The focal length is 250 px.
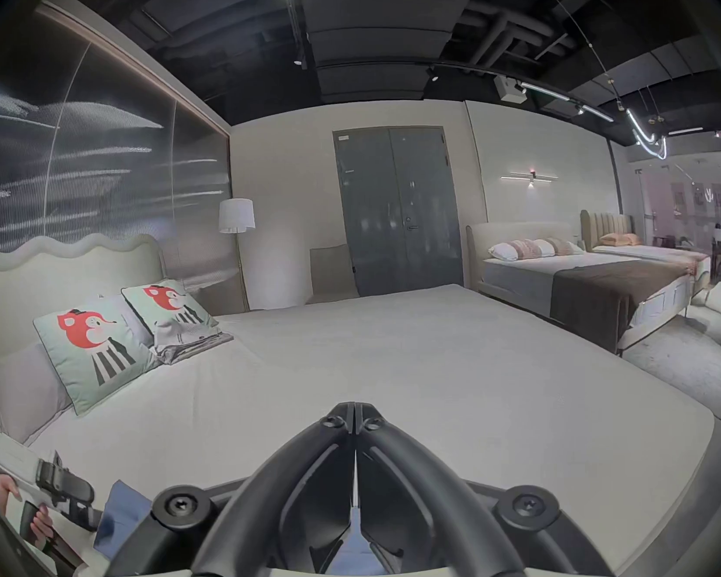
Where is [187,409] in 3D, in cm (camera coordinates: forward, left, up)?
(44.7, 41.1, -28.2)

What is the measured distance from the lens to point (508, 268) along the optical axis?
223.1 centimetres

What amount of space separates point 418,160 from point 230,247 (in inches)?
100.33

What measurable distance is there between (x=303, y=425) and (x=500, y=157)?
12.499ft

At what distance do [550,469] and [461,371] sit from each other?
0.317 metres

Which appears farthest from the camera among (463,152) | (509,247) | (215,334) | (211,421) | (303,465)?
(463,152)

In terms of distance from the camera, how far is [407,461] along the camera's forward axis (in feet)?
0.209

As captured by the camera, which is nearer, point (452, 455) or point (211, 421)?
point (452, 455)

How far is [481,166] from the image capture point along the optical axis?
2.843m

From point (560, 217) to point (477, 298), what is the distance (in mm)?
3386

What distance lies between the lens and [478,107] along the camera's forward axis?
2.693 metres

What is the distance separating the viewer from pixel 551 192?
114.64 inches

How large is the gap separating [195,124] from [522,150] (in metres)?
4.257

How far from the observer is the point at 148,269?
1.236 metres

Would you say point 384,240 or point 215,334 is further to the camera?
point 384,240

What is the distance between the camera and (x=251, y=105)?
8.562 ft

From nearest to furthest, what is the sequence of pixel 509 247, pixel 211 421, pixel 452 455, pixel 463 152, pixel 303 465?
pixel 303 465 → pixel 452 455 → pixel 211 421 → pixel 509 247 → pixel 463 152

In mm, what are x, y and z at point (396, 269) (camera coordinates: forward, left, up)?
(3052, -449, 237)

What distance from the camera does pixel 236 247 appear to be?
285.0 centimetres

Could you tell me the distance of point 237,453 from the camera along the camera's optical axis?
0.325m

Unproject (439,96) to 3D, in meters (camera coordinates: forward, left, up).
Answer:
(2.687, -1.092, 2.696)

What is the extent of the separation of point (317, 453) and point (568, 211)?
4.646 metres

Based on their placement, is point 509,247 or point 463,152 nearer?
point 509,247
